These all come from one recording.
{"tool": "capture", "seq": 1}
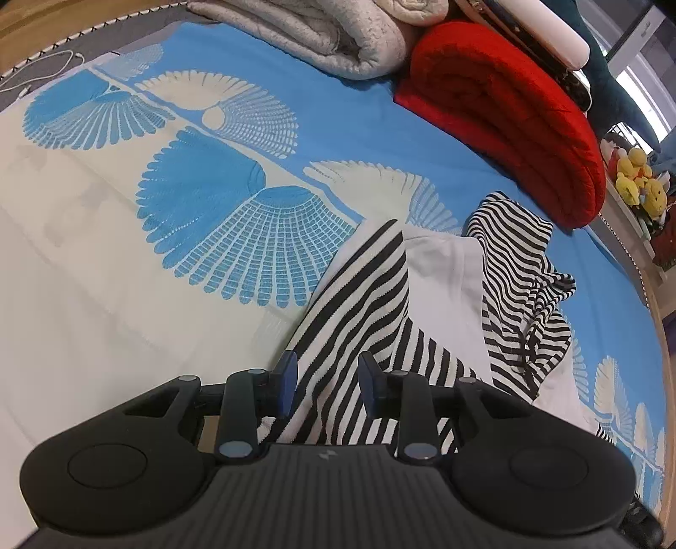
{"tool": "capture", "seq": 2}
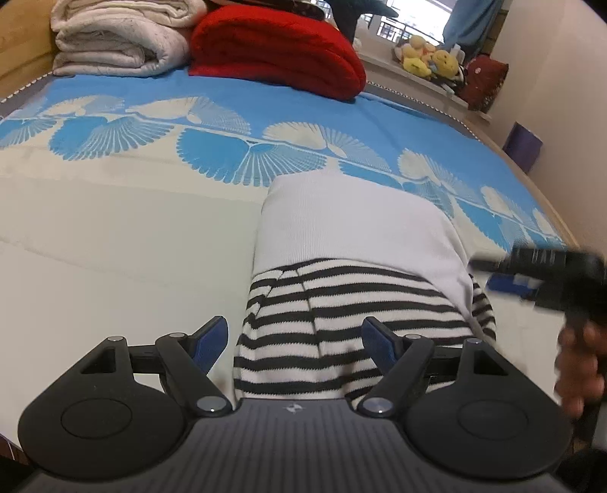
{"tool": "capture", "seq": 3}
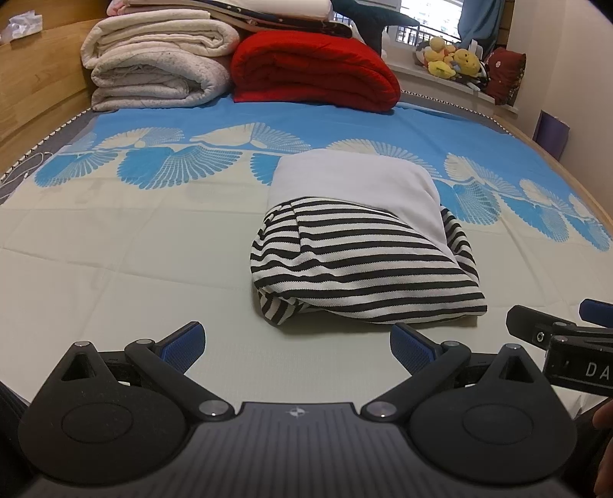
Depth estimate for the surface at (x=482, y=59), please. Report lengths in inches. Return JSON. {"value_in": 48.8}
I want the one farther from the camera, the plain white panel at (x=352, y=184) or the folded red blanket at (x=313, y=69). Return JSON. {"value": "folded red blanket"}
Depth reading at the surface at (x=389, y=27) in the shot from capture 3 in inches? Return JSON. {"value_in": 61.2}
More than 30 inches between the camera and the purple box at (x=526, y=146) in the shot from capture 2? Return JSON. {"value": true}
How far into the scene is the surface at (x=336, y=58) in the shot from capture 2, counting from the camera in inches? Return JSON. {"value_in": 27.2}
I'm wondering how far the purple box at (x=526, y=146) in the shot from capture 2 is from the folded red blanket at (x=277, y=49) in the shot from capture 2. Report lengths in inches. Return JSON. {"value_in": 52.2}
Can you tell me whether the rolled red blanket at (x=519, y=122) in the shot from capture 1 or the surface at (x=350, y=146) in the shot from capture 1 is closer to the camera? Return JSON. {"value": "surface at (x=350, y=146) in the shot from capture 1"}
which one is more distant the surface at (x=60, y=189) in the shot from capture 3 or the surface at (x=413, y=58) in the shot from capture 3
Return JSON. {"value": "surface at (x=413, y=58) in the shot from capture 3"}
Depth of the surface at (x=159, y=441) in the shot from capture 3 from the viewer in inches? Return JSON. {"value_in": 1.7}
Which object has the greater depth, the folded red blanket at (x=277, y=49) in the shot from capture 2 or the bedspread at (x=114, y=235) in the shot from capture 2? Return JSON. {"value": "folded red blanket"}
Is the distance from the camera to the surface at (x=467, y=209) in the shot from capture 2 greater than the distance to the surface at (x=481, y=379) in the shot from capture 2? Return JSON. {"value": true}
